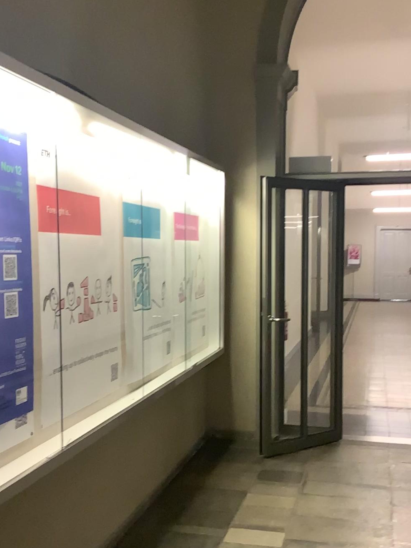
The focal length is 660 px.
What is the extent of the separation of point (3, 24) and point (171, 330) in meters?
2.25

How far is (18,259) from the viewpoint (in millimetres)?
2501

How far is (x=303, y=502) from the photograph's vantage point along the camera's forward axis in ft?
13.0

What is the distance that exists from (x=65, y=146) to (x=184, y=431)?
8.14 feet

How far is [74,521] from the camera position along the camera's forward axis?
120 inches

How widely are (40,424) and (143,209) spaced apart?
58.5 inches

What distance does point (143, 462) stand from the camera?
3.87m

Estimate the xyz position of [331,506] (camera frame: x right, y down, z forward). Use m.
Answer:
(0.75, 1.39, 3.91)

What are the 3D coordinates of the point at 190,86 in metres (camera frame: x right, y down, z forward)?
(-0.10, -1.28, 4.61)

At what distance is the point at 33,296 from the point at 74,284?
0.38 m

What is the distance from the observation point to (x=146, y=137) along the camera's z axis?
357 centimetres

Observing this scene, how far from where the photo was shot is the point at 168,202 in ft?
13.5

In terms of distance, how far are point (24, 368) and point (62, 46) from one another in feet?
4.56

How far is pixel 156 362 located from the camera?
401cm

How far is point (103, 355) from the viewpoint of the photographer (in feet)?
10.8

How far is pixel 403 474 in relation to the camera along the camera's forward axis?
439cm

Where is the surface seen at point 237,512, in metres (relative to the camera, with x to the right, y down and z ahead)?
(0.19, 1.40, 3.85)
